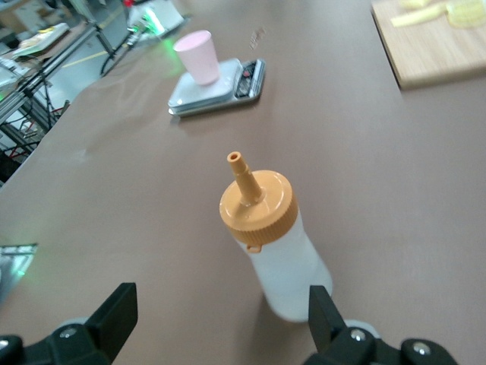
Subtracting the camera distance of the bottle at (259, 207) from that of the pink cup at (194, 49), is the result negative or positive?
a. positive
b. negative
a
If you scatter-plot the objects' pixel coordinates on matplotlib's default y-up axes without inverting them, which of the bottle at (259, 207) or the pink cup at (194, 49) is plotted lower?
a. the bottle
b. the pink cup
b
